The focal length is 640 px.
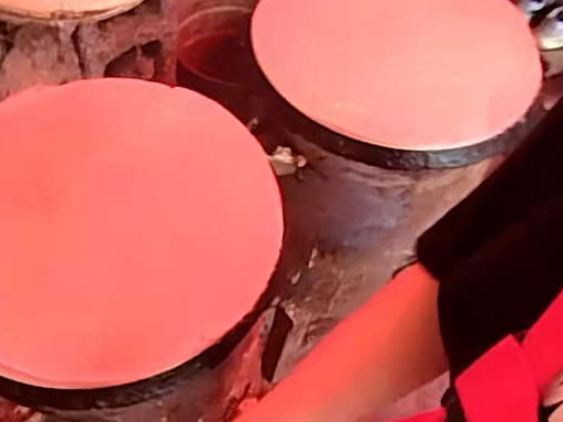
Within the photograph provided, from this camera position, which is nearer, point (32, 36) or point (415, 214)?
point (415, 214)

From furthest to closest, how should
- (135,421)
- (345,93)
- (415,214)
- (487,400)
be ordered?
(415,214) > (345,93) > (135,421) > (487,400)

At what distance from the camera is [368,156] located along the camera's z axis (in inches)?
31.14

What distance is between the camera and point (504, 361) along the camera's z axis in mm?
322

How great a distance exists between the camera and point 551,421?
0.968ft

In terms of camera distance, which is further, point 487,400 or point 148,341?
point 148,341

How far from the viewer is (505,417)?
0.312 meters

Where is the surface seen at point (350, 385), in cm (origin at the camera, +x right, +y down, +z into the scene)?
(4.8, 12.3, 45.7)

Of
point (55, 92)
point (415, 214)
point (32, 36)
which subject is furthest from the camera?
point (32, 36)

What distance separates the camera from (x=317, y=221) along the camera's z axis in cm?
95.3

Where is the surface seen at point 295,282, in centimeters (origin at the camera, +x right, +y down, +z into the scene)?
(2.4, 12.7, 113.6)

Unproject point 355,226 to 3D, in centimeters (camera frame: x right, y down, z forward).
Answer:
(10.7, 2.3, 94.1)

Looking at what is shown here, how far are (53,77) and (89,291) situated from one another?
56.9 centimetres

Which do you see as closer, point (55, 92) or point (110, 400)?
point (110, 400)

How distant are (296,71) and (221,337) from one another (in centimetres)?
38.3

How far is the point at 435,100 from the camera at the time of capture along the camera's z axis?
0.860m

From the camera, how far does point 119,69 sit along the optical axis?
118.6 cm

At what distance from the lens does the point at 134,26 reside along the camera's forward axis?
44.65 inches

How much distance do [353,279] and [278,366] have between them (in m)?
0.377

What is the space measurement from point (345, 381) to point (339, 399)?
0.043ft

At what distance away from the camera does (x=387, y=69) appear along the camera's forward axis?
875mm

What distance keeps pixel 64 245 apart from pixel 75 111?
0.587 feet

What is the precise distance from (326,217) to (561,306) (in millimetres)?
648
